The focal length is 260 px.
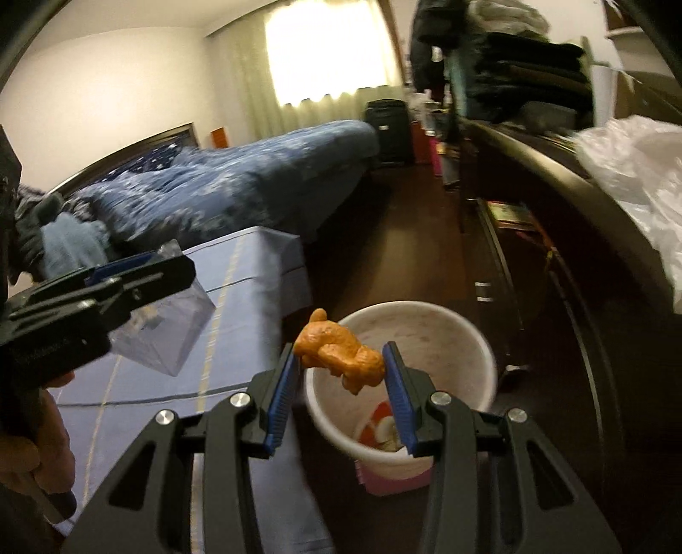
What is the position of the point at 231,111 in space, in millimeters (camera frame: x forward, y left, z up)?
(2823, 1539, 2382)

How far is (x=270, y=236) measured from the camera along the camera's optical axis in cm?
50.0

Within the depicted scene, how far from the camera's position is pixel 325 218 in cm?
123.5

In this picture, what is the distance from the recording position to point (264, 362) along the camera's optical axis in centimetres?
22.1

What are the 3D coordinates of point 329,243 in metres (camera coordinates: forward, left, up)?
(1.450, 0.072, 0.218)

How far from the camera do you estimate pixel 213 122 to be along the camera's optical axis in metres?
2.709

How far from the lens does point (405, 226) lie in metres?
1.480

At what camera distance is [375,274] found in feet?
3.812

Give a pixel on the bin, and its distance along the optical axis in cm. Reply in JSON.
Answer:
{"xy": [469, 341], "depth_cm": 30.1}

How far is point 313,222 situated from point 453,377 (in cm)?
90.2

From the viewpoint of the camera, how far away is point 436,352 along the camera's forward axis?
0.378 metres

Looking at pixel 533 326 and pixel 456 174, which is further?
pixel 456 174

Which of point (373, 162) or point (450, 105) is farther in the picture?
point (373, 162)

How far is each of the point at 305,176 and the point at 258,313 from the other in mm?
771

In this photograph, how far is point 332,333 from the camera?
0.368 ft

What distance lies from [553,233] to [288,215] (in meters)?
0.800

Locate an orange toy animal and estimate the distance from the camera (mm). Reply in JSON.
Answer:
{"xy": [341, 350], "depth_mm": 107}

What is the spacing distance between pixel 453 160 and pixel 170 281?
2041mm

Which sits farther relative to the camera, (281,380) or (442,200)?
(442,200)
